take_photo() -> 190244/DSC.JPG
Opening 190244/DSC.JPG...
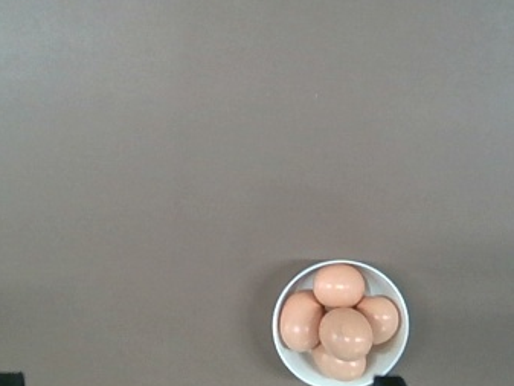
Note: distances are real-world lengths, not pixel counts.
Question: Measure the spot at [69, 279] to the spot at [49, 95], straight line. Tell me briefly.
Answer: ~17.5 cm

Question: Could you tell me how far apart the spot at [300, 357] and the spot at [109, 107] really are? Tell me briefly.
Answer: About 28.7 cm, straight-line.

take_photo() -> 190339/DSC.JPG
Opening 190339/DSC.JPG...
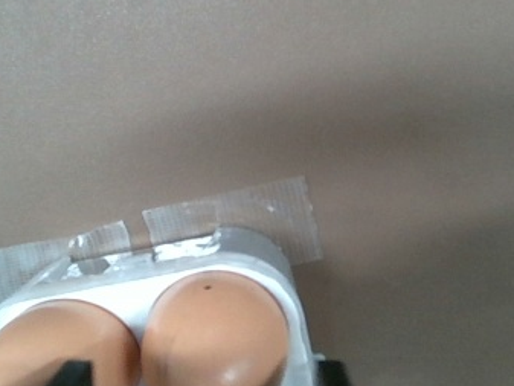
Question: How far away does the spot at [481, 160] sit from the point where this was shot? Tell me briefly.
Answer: Approximately 19.8 cm.

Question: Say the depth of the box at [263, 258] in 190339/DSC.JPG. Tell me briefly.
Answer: 18.2 cm from the camera.

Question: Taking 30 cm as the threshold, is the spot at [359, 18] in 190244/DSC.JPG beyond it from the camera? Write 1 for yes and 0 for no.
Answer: 1

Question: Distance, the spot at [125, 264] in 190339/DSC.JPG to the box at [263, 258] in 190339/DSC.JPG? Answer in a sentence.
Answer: I'd say 4.5 cm.

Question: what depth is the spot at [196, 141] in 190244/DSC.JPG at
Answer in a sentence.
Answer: It's roughly 54.3 cm from the lens.

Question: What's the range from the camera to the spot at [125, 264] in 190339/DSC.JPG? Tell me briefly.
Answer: Approximately 19.1 cm.

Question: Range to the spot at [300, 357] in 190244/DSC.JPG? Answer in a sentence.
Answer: The depth is 54.0 cm.

